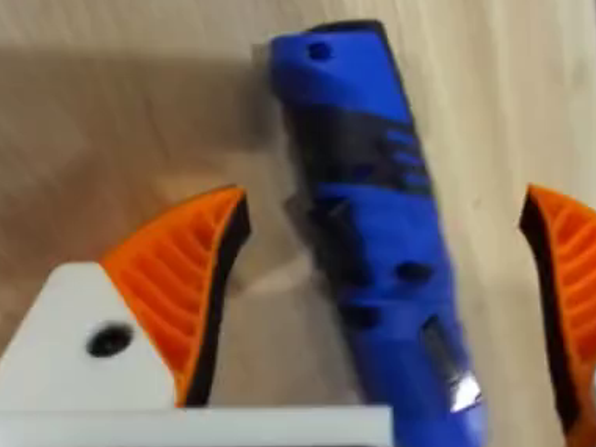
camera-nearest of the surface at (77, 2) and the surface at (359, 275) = the surface at (77, 2)
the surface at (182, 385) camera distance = 12.4 cm
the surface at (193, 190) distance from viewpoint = 20.9 cm
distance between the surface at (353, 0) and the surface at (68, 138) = 12.0 cm
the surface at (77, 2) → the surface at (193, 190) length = 6.9 cm
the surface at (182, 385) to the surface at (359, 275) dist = 10.2 cm
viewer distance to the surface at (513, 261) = 31.3 cm
